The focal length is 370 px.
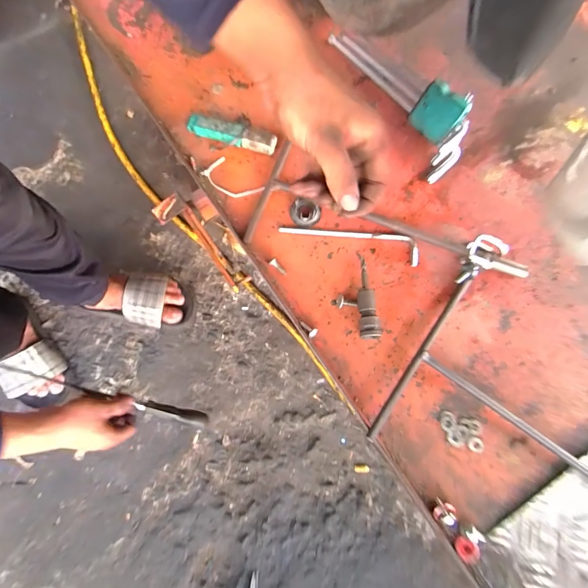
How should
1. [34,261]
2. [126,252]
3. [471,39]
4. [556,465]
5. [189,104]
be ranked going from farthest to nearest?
1. [126,252]
2. [34,261]
3. [189,104]
4. [556,465]
5. [471,39]

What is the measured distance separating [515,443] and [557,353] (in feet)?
0.336

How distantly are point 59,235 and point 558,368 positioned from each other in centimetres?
70.6

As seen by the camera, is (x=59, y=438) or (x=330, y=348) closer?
(x=330, y=348)

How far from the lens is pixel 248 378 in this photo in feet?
2.524

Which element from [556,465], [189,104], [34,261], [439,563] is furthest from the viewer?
[439,563]

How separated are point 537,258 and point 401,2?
28.4cm

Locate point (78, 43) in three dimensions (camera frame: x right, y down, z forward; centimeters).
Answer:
(-54.3, -62.8, 92.4)

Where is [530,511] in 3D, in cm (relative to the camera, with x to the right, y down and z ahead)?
(21.5, 19.8, 33.6)

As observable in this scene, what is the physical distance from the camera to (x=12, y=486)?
0.710m

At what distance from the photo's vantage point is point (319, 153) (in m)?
0.263

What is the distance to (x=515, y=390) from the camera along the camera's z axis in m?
0.366

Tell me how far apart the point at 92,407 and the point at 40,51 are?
3.182 feet

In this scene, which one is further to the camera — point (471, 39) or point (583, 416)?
point (583, 416)

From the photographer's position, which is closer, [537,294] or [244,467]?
[537,294]

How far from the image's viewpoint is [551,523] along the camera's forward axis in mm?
337

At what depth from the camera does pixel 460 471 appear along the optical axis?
34.7 cm

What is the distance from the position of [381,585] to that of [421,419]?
496mm

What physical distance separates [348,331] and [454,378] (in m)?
0.111

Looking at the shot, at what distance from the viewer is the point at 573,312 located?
385 mm

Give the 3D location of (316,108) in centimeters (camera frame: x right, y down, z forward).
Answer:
(1.5, -12.6, 25.0)

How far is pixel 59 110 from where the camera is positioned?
905 millimetres

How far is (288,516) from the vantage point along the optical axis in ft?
2.298
